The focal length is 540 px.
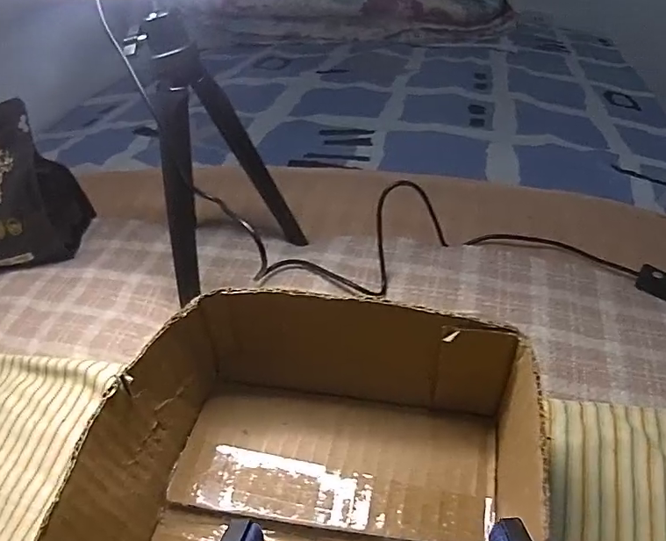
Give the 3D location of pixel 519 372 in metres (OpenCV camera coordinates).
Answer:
(0.082, 0.043, 0.224)

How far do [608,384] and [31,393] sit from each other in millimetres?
356

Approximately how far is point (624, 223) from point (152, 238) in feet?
1.312

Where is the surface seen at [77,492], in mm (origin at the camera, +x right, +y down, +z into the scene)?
(-104, 82, 185)

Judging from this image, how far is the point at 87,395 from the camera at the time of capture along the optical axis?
296mm

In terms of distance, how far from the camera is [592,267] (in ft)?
1.212

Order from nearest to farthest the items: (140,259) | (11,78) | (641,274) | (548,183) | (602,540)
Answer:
(602,540) → (641,274) → (140,259) → (548,183) → (11,78)

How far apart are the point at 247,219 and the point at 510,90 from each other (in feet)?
1.674

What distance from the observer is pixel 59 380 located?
30.9 cm

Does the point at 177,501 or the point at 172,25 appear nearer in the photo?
the point at 177,501

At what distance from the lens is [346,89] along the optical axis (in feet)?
2.510

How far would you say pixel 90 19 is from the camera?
90.2 centimetres

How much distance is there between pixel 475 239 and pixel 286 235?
14.3cm

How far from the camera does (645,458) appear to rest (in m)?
0.230

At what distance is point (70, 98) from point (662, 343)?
99.5 cm

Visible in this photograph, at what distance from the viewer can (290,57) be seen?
92.5cm

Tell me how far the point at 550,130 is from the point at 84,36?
2.754ft

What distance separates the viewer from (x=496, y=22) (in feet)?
3.031

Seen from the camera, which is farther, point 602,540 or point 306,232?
point 306,232

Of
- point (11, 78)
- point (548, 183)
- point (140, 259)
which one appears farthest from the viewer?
point (11, 78)

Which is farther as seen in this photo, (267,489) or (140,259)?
(140,259)

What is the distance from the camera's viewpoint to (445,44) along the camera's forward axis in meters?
0.972

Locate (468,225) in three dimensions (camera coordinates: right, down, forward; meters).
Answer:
(0.105, -0.038, 0.417)
